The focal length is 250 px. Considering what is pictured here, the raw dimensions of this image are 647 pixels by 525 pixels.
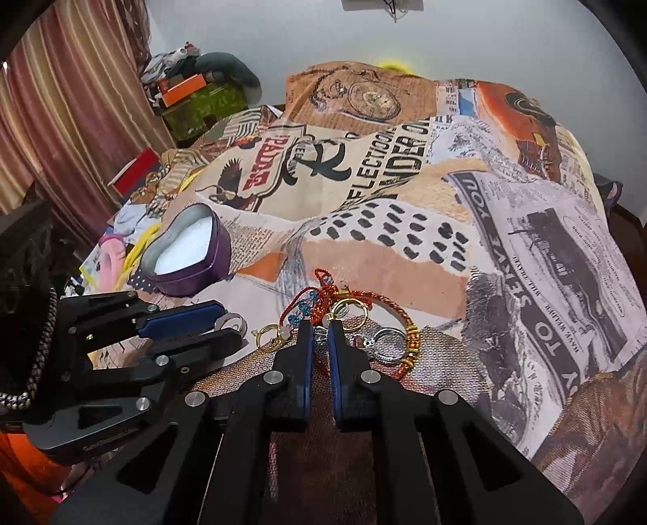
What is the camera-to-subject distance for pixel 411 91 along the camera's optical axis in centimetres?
51.3

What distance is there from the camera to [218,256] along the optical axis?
0.693ft

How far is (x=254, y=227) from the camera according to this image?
0.260 meters

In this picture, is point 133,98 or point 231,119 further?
point 133,98

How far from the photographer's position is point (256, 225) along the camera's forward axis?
262mm

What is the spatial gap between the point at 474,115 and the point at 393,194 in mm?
529

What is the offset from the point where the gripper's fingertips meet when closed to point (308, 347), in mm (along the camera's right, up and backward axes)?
(-4, 5, 33)

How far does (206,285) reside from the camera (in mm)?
211

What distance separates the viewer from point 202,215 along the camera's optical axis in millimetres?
256

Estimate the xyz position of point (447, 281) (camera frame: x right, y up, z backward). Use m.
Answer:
(0.081, -0.009, -0.139)

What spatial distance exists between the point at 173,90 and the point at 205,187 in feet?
4.456

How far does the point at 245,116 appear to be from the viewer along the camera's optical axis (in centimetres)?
93.5

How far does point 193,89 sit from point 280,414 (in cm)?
165.5

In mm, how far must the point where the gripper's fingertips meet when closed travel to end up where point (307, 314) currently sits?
18

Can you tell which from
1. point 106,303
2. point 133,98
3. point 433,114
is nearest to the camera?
point 106,303

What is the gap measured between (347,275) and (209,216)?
0.581 ft

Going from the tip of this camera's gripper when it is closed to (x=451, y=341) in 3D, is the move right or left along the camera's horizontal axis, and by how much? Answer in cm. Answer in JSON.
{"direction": "right", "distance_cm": 7.1}

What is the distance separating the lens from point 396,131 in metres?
0.306

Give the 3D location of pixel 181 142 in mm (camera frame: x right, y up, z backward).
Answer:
(-974, 912, -1465)

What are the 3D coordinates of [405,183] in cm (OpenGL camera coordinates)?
(8.2, 7.6, -20.7)

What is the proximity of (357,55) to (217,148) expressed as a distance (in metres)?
0.920

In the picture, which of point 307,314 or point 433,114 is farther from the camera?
point 433,114

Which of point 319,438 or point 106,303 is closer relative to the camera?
point 319,438

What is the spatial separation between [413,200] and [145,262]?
0.874ft

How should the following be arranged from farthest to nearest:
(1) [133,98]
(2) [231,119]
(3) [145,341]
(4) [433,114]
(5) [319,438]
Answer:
(1) [133,98]
(2) [231,119]
(4) [433,114]
(3) [145,341]
(5) [319,438]

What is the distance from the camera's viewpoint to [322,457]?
0.082 meters

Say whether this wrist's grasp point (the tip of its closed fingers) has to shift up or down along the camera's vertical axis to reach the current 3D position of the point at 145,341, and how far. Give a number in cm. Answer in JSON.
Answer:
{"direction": "down", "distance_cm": 3.2}
